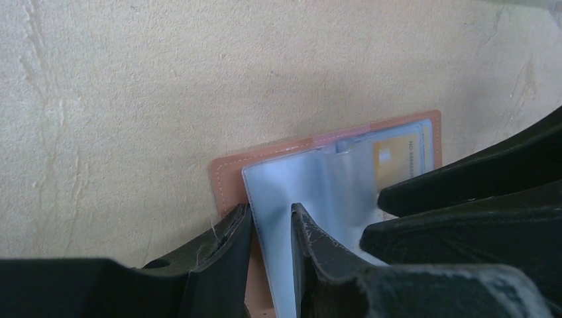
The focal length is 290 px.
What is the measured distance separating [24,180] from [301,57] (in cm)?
13.8

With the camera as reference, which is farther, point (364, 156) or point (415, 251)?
point (364, 156)

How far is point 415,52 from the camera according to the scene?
184mm

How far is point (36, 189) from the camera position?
0.383 ft

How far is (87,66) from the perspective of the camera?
4.60 inches

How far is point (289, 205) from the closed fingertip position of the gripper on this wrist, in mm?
14

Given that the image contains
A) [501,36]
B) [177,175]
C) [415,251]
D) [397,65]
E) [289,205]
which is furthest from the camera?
[501,36]

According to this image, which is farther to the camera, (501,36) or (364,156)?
(501,36)

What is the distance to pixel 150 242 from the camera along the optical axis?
13.9cm

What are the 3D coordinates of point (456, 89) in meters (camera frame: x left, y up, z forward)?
(-0.124, 0.052, 0.205)

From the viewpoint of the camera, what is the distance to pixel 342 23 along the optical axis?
16.0cm

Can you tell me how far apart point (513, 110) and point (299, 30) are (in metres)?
0.205

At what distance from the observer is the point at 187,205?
143 mm

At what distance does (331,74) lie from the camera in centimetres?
16.3

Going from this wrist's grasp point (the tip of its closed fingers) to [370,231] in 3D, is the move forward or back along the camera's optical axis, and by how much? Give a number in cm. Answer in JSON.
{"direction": "back", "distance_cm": 2.3}

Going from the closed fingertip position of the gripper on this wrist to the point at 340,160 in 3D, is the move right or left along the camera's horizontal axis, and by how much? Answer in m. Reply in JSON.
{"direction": "right", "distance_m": 0.040}

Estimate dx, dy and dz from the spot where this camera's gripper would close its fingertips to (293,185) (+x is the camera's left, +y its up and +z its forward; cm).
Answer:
(-1.3, 1.2, 1.0)

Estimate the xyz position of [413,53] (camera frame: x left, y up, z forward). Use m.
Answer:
(-0.083, 0.070, 0.184)

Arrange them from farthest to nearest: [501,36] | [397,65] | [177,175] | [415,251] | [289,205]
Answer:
[501,36] → [397,65] → [289,205] → [177,175] → [415,251]

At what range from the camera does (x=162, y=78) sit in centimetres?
12.9

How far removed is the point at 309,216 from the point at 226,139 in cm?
5.9

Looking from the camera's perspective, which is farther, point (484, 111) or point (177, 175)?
point (484, 111)

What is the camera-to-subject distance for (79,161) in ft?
0.398

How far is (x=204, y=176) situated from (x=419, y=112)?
0.487ft

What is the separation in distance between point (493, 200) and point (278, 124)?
101mm

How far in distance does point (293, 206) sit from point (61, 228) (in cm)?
10.4

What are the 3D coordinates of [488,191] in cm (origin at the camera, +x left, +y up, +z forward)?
(-9.5, -1.4, 13.1)
